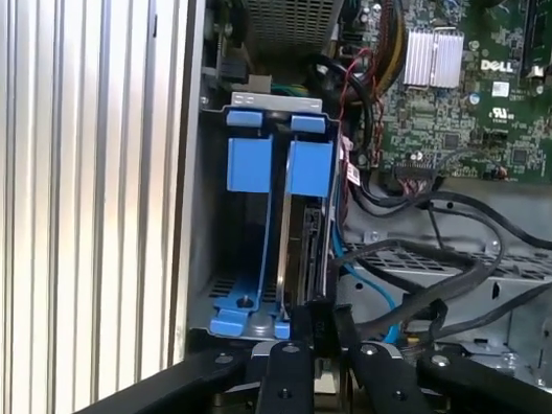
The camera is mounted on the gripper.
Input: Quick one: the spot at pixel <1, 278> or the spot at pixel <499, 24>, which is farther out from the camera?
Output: the spot at pixel <1, 278>
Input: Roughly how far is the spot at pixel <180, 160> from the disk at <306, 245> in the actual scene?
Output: around 7.6 cm
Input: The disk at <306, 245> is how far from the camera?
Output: around 21.4 cm
